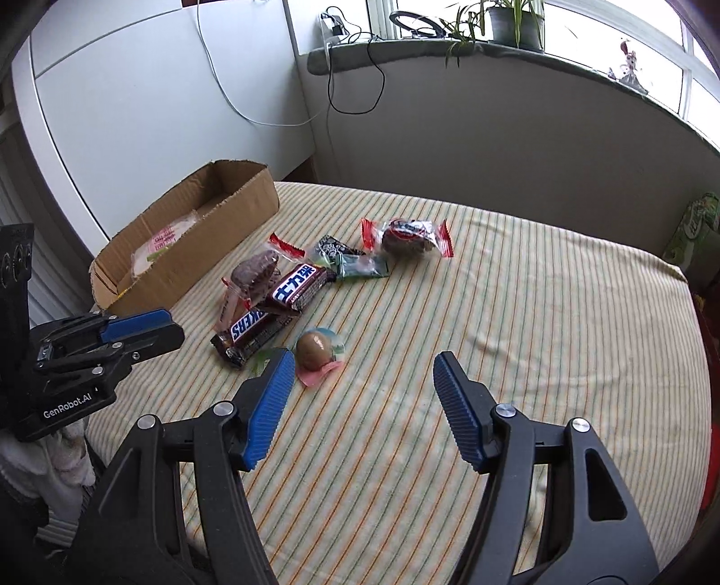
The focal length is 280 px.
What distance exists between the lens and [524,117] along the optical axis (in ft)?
1.46

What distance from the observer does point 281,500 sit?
0.13 metres

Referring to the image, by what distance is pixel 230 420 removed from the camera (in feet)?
0.22

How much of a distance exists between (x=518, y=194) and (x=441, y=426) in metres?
0.63

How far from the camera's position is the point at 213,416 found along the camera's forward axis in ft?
0.22

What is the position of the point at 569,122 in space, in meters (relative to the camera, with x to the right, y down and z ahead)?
(0.450, -0.351, 0.394)

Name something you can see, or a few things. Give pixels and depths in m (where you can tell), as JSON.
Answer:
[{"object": "white cabinet", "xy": [158, 104], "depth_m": 0.306}, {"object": "cardboard box", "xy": [212, 234], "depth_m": 0.265}, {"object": "green bag", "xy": [698, 225]}, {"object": "striped table", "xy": [518, 315], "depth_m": 0.201}, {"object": "red-ended cake packet", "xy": [405, 236], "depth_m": 0.236}, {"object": "round wrapped candy", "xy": [315, 349], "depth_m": 0.192}]

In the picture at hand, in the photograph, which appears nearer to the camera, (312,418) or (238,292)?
(312,418)

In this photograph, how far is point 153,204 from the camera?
0.32 m

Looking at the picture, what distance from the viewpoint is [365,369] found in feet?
0.63

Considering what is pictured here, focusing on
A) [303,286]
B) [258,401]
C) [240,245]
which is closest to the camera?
[258,401]

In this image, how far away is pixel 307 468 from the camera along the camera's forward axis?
0.15 meters

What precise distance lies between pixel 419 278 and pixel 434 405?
0.369 ft

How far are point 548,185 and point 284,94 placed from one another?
0.70 m

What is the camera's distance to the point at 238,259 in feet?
0.95

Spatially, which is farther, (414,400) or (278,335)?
(278,335)

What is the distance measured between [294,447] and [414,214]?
254 millimetres

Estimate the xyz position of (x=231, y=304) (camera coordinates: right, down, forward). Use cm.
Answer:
(-11.2, 1.7, 22.0)
